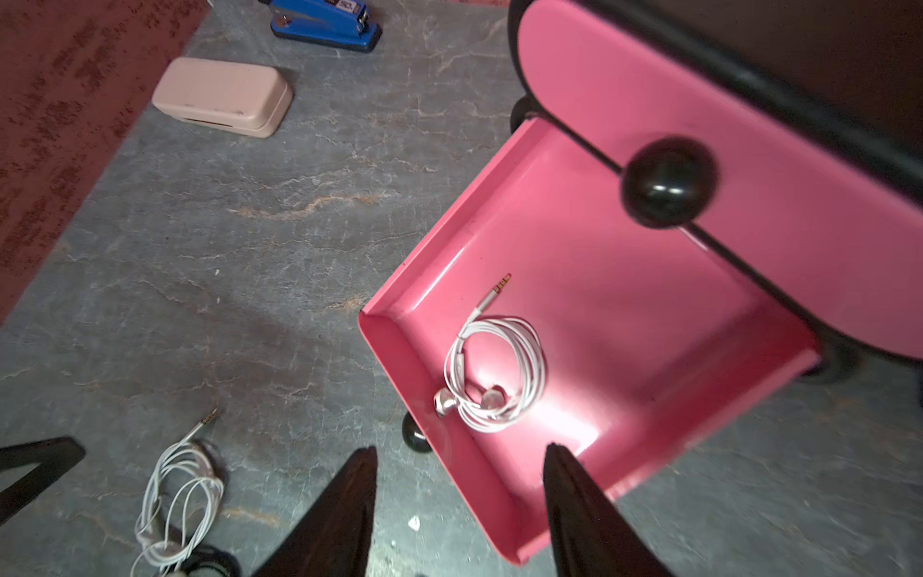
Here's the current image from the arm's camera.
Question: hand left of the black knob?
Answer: Yes

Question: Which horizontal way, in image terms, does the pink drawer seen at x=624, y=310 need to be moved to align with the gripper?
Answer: Left

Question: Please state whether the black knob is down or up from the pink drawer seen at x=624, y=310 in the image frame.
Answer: Up

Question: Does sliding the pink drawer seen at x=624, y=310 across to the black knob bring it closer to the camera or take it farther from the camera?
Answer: Closer

